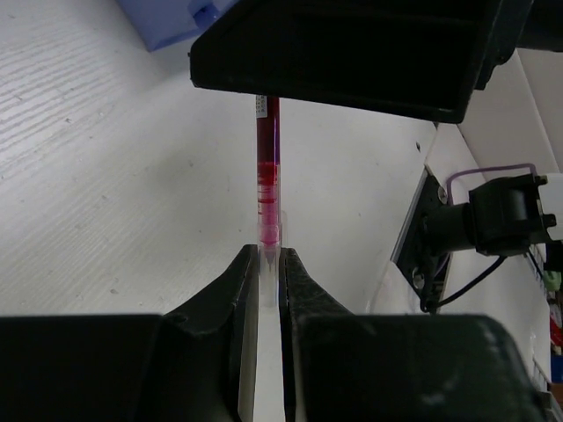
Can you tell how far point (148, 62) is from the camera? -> around 249 mm
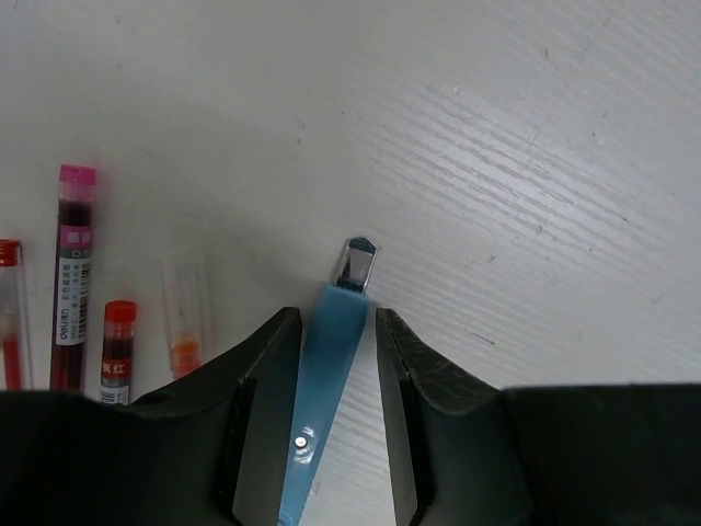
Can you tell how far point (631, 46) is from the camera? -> around 140 mm
